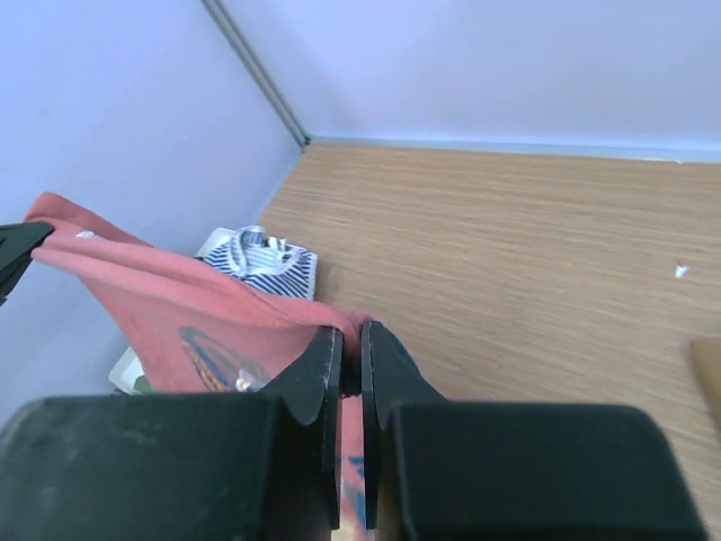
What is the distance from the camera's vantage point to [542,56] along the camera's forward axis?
0.653 meters

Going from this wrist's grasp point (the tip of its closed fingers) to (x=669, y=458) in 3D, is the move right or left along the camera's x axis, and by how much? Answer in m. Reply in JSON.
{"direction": "right", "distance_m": 0.025}

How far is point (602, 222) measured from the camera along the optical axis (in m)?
0.637

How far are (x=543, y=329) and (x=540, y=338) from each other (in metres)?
0.014

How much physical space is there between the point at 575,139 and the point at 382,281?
409 millimetres

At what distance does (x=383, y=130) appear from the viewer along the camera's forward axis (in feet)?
3.171

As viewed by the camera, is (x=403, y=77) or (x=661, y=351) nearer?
(x=661, y=351)

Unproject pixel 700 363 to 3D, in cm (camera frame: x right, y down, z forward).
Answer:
(36.5, 10.1, 47.1)

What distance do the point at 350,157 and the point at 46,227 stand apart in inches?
25.27

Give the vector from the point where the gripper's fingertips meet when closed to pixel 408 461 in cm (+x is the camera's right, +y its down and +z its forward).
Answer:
(0.7, -0.1, -11.1)

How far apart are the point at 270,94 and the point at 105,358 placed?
2.212 ft

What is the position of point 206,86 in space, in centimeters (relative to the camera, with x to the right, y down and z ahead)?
(-32.4, -38.3, 91.4)

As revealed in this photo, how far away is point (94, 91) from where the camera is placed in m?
0.748

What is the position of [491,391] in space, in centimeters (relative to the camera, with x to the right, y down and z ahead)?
(17.1, 16.0, 58.0)

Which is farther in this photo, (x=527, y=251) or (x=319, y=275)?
(x=319, y=275)

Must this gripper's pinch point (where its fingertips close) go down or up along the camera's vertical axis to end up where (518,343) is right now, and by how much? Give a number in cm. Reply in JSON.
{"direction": "down", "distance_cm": 8.1}

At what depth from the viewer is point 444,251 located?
0.725 meters

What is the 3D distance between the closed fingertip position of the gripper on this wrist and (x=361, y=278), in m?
0.618

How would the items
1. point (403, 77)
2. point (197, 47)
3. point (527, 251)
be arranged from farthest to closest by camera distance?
point (197, 47) > point (403, 77) > point (527, 251)

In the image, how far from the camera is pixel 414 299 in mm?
702

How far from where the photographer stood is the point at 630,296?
569mm

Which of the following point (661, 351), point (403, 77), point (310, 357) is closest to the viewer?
point (310, 357)

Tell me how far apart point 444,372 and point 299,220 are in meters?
0.457

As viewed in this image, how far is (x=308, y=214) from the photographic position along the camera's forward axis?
2.993ft

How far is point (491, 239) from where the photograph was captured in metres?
0.700

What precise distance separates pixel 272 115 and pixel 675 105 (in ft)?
2.663

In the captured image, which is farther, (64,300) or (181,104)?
(181,104)
